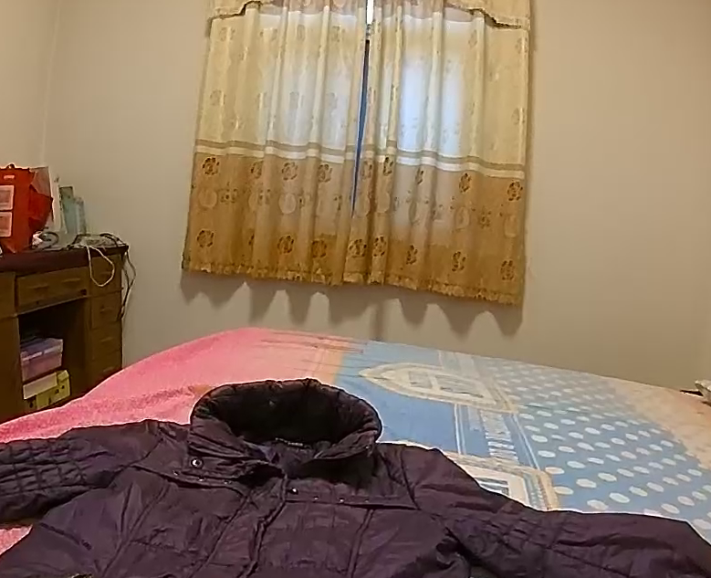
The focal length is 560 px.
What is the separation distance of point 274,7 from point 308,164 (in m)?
0.759

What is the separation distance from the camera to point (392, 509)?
525mm

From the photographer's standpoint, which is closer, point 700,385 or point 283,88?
point 700,385

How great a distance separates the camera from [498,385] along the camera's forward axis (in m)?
1.197

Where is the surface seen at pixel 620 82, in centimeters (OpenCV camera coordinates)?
(113.4, -96.2, 212.1)

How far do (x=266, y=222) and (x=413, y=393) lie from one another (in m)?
1.396

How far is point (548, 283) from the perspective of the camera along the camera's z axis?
2185 millimetres

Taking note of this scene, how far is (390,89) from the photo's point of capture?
86.67 inches

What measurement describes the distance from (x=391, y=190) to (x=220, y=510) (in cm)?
184.8

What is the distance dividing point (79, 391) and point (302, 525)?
76.84 inches

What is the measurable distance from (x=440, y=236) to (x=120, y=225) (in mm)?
1384

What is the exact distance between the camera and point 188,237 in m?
2.302

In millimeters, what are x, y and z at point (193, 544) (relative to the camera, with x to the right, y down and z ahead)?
(-138, 214, 423)

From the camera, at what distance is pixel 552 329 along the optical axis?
7.181ft

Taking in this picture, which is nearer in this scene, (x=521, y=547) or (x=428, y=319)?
(x=521, y=547)

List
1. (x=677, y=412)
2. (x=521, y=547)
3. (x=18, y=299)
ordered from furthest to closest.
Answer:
1. (x=18, y=299)
2. (x=677, y=412)
3. (x=521, y=547)

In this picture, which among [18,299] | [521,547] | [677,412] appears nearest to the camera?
[521,547]

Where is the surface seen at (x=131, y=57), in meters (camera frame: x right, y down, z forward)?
(-0.967, -1.142, 2.312)

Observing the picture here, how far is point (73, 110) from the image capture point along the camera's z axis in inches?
92.60

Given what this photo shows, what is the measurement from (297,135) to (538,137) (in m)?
0.972

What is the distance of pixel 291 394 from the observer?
27.16 inches

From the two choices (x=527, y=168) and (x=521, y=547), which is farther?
(x=527, y=168)

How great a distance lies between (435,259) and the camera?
219.7 centimetres
